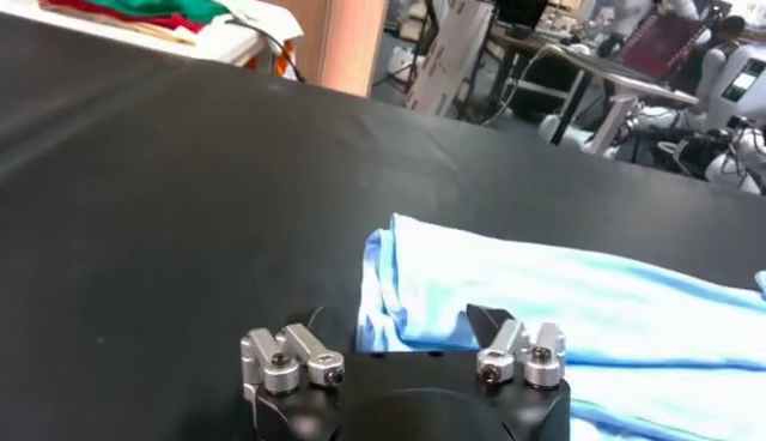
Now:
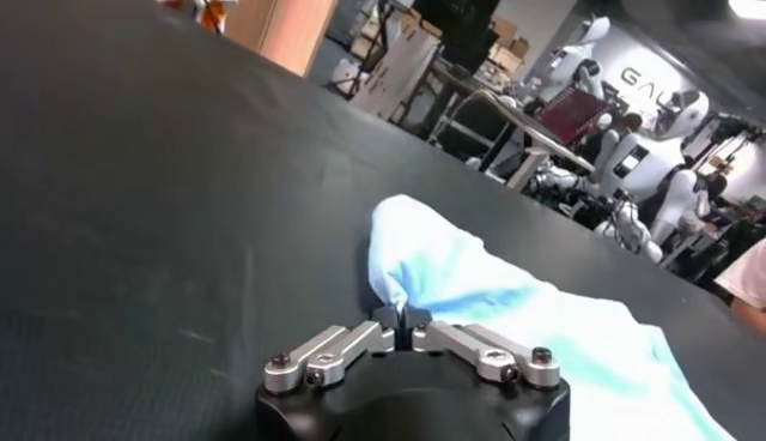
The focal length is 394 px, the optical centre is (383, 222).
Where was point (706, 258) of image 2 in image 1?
out of view
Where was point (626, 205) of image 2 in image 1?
[746, 132]
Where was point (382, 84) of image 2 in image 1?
[441, 64]
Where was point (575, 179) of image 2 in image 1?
[674, 115]
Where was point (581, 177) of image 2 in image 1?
[681, 111]
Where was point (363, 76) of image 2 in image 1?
[419, 60]
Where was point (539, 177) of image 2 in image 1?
[630, 123]
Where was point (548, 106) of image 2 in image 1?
[628, 42]
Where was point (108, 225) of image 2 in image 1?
[305, 287]
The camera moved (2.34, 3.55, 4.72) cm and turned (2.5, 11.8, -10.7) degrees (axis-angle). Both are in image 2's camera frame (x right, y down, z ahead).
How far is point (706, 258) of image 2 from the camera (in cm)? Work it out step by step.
Same point in image 1: out of view, so can't triangulate
Depth by eye ≈ 307.0 cm
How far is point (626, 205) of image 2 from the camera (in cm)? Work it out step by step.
Same point in image 1: (746, 132)
Lens distortion: small
Corrected for the turn = (746, 132) rotated by (-2.5, -11.8, 10.7) degrees = (624, 213)
Disparity in y = 213 - 205 = 8 px, too small to triangulate
Depth by eye ≈ 154.1 cm
